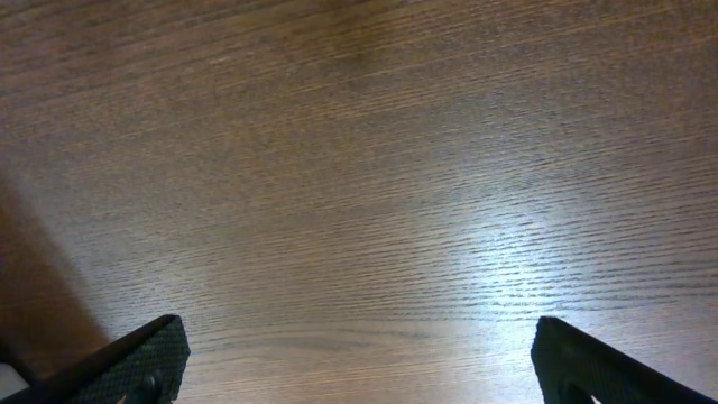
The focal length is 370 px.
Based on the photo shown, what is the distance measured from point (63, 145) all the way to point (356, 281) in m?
0.151

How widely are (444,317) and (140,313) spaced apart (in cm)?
17.3

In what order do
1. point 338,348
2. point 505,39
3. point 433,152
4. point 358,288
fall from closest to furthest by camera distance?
1. point 505,39
2. point 433,152
3. point 358,288
4. point 338,348

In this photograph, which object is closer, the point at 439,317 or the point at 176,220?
the point at 176,220

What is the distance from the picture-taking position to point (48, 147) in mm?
163

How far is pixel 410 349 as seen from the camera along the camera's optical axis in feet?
0.701

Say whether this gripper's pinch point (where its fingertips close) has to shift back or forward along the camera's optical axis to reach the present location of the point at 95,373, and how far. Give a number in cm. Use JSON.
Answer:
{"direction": "back", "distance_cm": 3.1}

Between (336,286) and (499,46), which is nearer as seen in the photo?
(499,46)

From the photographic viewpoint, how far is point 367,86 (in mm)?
147

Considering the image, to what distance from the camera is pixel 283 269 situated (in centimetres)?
19.0

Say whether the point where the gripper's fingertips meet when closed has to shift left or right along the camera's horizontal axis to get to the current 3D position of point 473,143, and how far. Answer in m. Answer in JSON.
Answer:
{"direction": "right", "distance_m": 0.051}

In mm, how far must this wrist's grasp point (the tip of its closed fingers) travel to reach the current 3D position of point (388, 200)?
84

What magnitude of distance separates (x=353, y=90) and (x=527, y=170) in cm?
8.4

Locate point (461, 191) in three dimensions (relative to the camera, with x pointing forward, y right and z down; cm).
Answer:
(16.7, 4.9, -0.4)

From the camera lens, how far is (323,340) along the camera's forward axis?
212mm

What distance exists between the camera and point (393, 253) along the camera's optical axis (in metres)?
0.183

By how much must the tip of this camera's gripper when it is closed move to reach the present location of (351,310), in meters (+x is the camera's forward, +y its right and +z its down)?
(0.107, -0.002, 0.026)

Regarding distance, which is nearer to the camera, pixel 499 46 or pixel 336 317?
pixel 499 46

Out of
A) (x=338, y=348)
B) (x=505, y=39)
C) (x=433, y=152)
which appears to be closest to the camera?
(x=505, y=39)

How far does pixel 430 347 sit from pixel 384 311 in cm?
3.9

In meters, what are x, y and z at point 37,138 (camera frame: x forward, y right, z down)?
(0.161, -0.143, -0.028)

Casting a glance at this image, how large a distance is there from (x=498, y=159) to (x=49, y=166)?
205 millimetres

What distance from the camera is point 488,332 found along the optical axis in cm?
20.6

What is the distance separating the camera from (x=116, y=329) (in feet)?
0.701

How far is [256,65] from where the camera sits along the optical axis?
0.145m

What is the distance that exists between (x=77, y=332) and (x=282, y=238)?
148 millimetres

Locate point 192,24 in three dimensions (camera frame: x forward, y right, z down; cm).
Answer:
(13.9, -6.3, -6.8)
